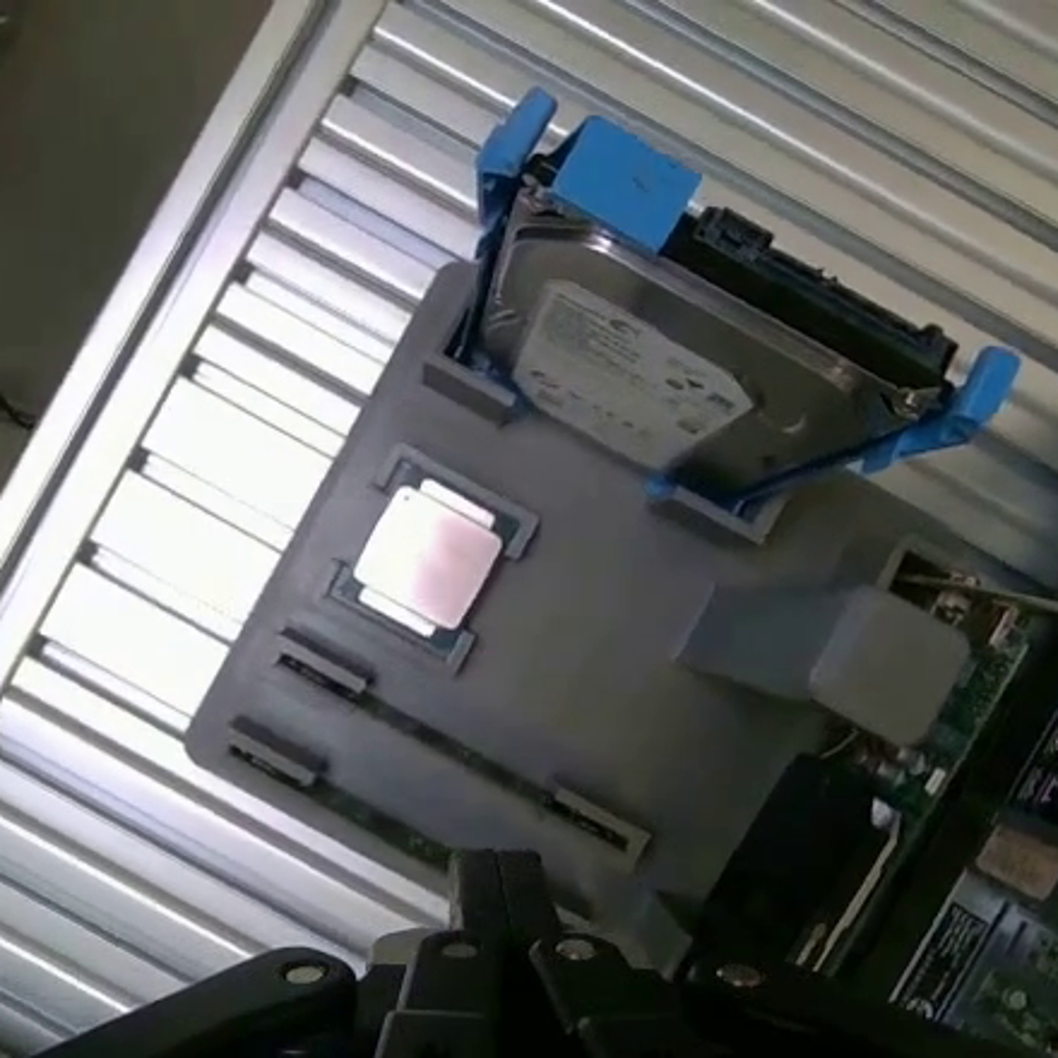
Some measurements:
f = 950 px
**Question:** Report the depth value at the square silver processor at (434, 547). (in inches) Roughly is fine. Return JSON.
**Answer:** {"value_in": 13}

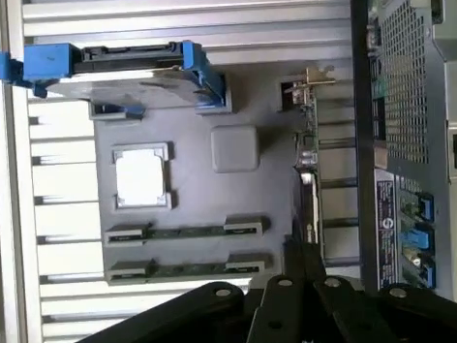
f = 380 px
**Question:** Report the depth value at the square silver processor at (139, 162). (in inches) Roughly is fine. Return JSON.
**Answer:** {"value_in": 14}

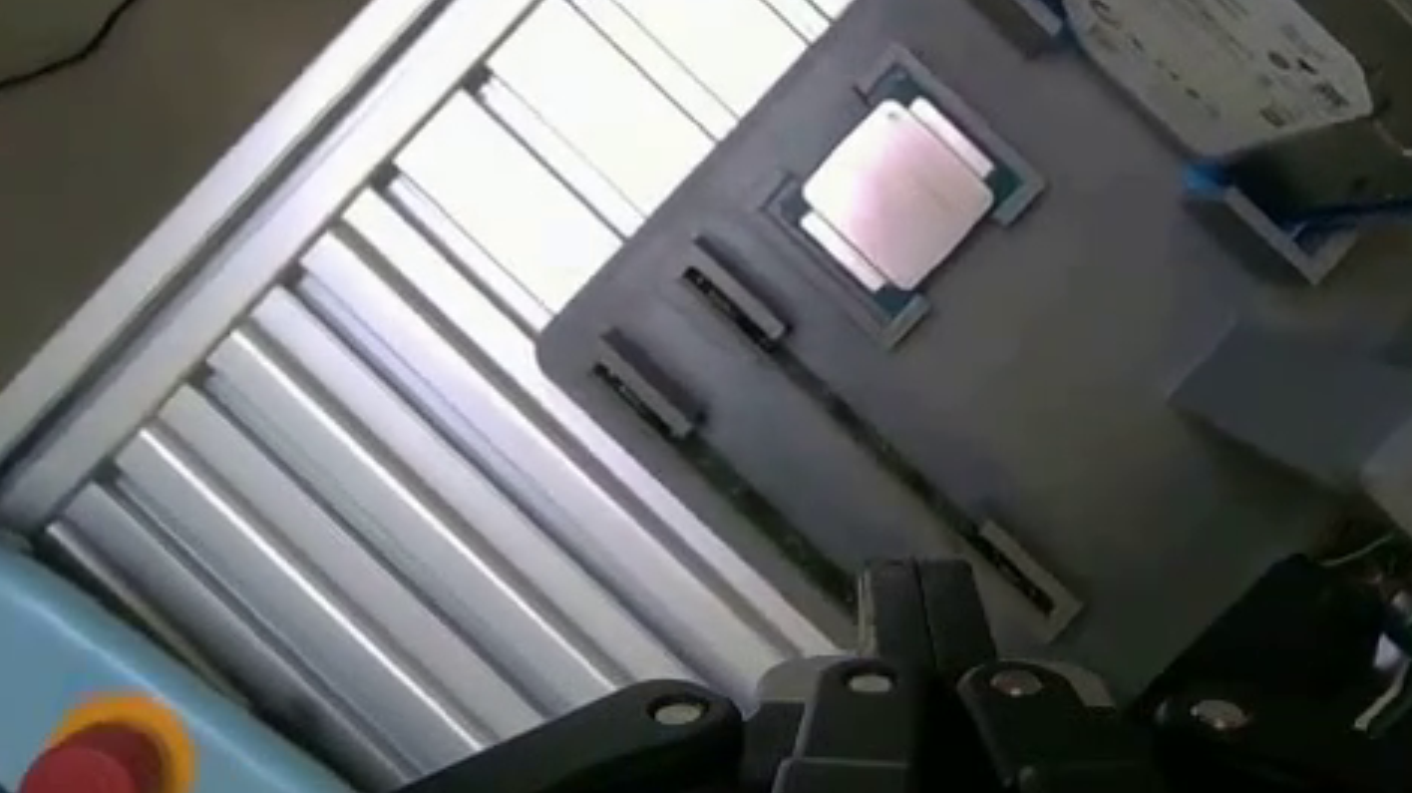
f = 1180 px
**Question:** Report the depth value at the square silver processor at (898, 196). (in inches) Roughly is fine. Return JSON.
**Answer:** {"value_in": 13}

